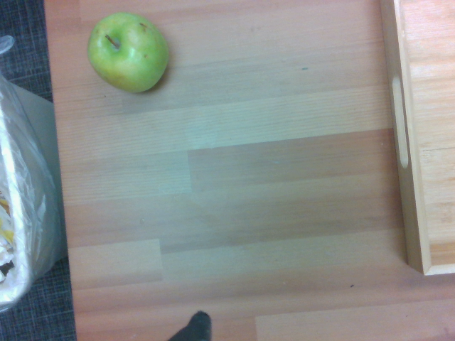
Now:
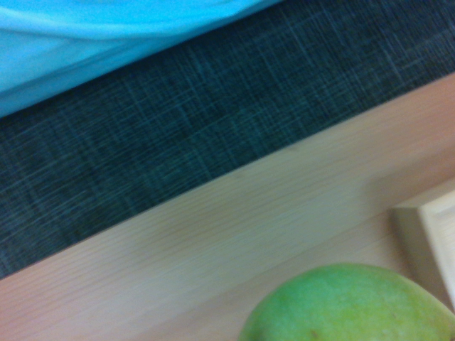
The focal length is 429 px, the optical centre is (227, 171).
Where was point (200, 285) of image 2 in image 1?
[228, 18]
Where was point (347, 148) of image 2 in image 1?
out of view
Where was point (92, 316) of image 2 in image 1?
[161, 14]
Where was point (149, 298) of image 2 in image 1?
[196, 16]
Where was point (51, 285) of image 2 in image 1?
out of view
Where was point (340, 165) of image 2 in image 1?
out of view
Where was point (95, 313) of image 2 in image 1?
[164, 13]
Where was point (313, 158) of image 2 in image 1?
out of view
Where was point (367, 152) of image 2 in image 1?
out of view
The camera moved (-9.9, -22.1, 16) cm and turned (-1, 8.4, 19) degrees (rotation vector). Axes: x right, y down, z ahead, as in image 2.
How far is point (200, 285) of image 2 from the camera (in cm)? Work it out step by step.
Same point in image 1: (228, 18)
Lens distortion: small
Corrected for the turn = (228, 18) rotated by (1, -8.4, -19) degrees = (113, 25)
Parallax in y = 25 - 285 = -260 px
Pixels from centre = 25 - 171 = -146 px
Depth = (focal length * move down - pixels from centre * move ahead) / parallax = (429 * (-22.1) - (-146) * 16) / (-260) = (-9480.9 - (-2336)) / (-260) = -7144.9 / (-260) = 27.5 cm
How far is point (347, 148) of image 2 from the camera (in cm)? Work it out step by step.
Same point in image 1: out of view, so can't triangulate
Depth by eye: about 30.1 cm
